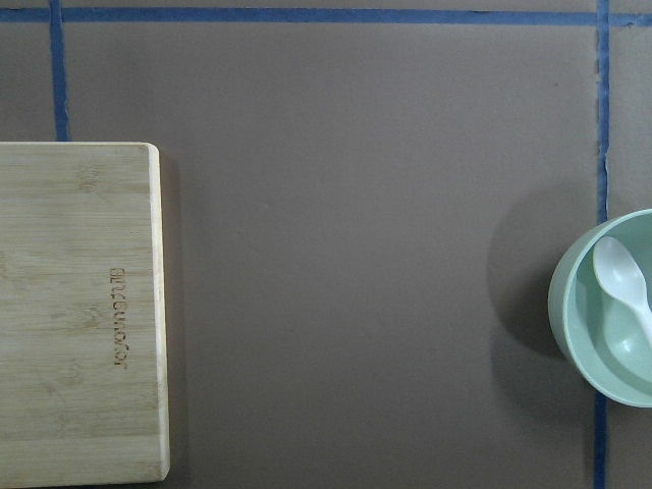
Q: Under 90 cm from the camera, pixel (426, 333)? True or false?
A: True.
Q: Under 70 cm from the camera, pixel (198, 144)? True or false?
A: True.
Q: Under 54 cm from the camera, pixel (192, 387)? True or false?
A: True.
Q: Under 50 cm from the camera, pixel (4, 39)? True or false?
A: True.
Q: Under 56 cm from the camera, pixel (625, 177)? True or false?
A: True.
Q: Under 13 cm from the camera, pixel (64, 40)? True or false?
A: False.
